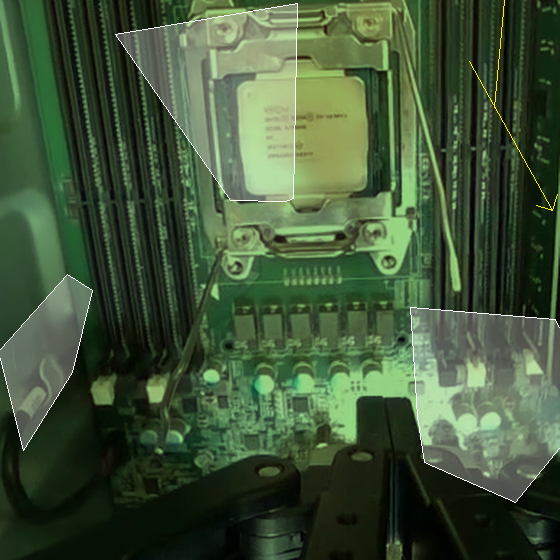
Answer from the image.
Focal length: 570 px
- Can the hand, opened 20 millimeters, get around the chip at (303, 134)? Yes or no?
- No
